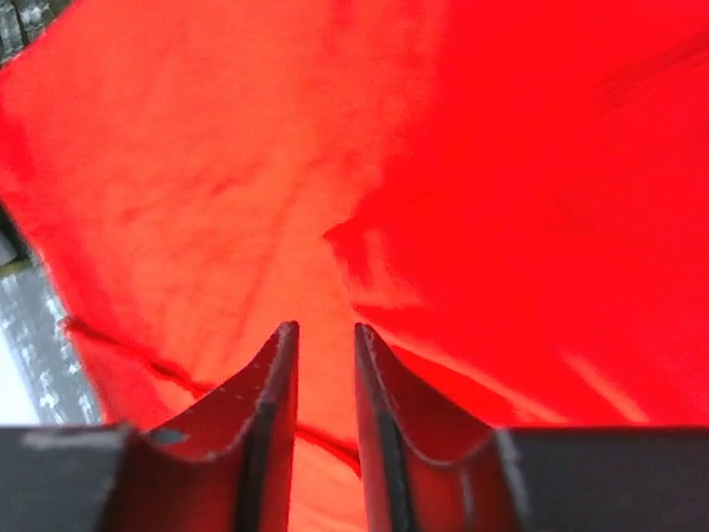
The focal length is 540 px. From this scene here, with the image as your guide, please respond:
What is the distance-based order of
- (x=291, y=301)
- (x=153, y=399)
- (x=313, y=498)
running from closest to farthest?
(x=291, y=301), (x=313, y=498), (x=153, y=399)

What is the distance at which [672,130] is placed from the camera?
0.407 feet

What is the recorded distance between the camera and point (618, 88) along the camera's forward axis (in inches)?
5.03

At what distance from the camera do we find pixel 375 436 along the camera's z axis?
0.243 feet

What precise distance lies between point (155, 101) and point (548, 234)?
192 mm

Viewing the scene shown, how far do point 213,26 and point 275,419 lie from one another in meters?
0.177

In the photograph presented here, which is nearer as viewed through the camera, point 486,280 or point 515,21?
point 515,21

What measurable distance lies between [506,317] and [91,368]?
1.322ft

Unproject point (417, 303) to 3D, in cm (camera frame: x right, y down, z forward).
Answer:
(2.2, 1.3, 19.2)

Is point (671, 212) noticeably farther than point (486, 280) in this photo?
No

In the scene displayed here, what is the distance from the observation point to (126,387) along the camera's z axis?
1.370 ft

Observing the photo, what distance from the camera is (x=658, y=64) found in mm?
121

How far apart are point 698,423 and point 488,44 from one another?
114mm

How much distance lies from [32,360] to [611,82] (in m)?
0.678

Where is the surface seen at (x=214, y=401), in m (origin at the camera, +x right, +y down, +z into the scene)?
(-0.023, 0.023, 0.089)

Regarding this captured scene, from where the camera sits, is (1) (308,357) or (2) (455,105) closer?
(2) (455,105)

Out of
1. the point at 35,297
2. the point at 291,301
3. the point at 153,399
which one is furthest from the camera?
the point at 35,297

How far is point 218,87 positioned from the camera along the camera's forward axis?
21.9 cm

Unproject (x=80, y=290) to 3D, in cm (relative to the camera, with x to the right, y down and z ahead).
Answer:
(-21.5, 1.9, 41.3)

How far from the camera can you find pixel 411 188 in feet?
0.575

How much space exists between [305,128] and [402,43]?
5.0 centimetres

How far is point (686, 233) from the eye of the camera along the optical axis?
0.130 m

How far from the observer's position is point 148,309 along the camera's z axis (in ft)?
1.126
